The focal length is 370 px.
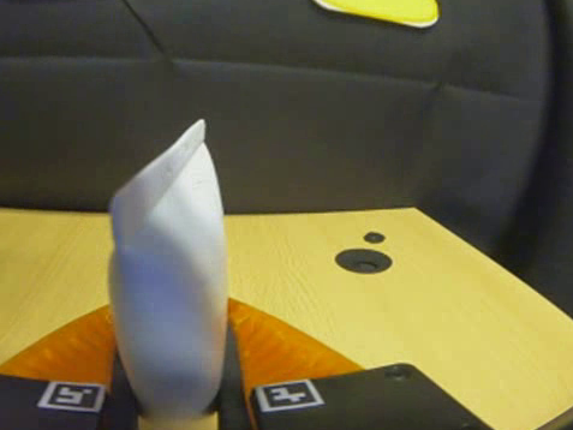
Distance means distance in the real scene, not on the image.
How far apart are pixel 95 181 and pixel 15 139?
0.118 metres

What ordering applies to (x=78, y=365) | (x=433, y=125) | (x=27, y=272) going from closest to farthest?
(x=78, y=365) < (x=27, y=272) < (x=433, y=125)

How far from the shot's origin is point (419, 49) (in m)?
0.402

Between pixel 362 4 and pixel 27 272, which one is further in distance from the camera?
pixel 362 4

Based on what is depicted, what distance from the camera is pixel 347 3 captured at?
34.1cm

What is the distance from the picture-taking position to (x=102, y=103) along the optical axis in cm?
33.8

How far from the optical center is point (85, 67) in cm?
30.5

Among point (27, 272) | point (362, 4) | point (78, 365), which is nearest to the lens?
point (78, 365)

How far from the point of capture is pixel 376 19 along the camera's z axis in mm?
364

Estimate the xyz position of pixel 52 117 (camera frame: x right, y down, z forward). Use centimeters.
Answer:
(-25.3, -12.2, 32.6)

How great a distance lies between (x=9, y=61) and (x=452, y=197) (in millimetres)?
688

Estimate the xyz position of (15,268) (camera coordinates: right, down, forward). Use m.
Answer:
(-0.254, 0.068, 0.276)

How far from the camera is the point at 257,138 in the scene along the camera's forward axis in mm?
423

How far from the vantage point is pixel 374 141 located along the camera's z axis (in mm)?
469

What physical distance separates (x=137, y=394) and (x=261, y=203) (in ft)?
1.373

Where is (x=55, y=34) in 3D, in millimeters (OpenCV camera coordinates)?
(-221, -209, 268)

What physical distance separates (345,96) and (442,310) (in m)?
0.296

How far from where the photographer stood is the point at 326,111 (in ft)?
1.389

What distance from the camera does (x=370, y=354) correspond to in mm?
253

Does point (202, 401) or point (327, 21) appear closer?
point (202, 401)

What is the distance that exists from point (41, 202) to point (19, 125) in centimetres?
12.7

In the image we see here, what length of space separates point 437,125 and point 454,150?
0.069 m
